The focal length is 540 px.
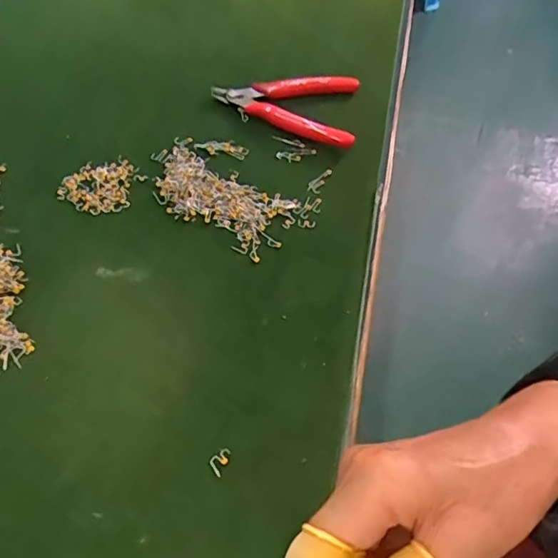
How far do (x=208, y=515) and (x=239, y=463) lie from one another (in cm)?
3.1

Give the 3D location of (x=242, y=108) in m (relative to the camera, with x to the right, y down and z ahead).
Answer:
(-0.030, -0.140, 0.447)

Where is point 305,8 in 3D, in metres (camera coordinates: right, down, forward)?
(0.026, -0.260, 0.521)

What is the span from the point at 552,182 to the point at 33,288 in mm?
1417

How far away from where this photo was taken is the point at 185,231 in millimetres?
381

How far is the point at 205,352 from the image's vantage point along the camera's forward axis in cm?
33.3

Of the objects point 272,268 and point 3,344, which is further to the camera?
point 272,268

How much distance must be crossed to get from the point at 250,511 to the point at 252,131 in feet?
0.945

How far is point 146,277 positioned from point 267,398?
0.114 meters

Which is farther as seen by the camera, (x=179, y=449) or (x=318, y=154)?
(x=318, y=154)

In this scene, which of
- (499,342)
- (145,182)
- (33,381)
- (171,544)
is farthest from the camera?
(499,342)

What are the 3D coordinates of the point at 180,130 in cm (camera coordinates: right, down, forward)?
(-8.3, -12.5, 45.6)

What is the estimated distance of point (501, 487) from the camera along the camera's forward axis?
0.211 m

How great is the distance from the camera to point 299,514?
286 mm

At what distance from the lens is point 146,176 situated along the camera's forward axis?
1.321 ft

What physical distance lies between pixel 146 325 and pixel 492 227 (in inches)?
49.15

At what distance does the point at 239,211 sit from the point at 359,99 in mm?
164

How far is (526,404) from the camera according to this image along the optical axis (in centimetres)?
24.6

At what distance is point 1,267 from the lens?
349mm

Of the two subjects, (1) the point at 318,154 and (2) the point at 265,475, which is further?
(1) the point at 318,154

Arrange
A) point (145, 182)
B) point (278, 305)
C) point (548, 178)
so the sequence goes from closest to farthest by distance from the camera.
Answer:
1. point (278, 305)
2. point (145, 182)
3. point (548, 178)

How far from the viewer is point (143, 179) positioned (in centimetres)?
40.1

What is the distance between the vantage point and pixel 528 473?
0.217 metres
